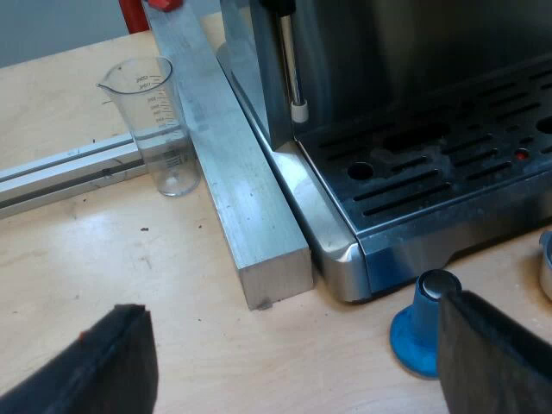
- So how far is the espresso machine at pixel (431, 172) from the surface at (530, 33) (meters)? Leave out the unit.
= 0.161
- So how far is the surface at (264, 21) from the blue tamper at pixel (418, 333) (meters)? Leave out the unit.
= 0.224
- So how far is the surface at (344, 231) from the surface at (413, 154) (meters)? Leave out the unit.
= 0.089
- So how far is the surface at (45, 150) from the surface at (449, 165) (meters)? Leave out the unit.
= 0.397
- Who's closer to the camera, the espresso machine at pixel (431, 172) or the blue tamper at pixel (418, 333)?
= blue tamper
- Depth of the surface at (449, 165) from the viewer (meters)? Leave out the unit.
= 0.380
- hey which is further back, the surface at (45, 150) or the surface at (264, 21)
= surface at (45, 150)
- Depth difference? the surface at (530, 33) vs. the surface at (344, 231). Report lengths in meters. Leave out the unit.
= 0.081
